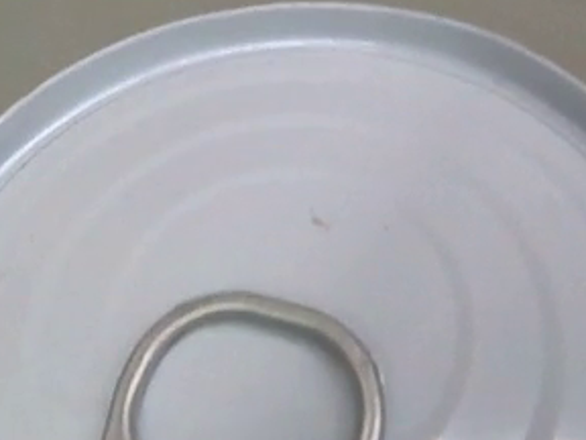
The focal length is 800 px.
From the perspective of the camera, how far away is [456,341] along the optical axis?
0.250ft

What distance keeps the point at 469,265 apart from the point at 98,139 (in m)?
0.043

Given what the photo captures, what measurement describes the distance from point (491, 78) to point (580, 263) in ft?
0.077

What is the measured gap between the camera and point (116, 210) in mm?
85

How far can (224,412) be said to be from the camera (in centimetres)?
7.3

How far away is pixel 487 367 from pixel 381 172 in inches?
0.90

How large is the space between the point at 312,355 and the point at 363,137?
0.084ft

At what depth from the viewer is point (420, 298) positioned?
0.078 meters

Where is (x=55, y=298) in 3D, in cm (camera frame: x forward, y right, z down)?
(8.0, -2.4, 0.8)

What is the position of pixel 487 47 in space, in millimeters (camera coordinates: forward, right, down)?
(89, 22, -20)

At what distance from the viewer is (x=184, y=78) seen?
0.305 feet

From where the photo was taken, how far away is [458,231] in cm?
8.2

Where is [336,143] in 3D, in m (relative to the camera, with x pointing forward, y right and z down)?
(0.088, 0.005, -0.009)

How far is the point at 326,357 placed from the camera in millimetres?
76

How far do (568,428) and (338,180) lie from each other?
0.032 meters

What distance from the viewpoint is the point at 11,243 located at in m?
0.083

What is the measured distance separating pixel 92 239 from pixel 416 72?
0.041m

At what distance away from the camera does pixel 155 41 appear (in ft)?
0.303
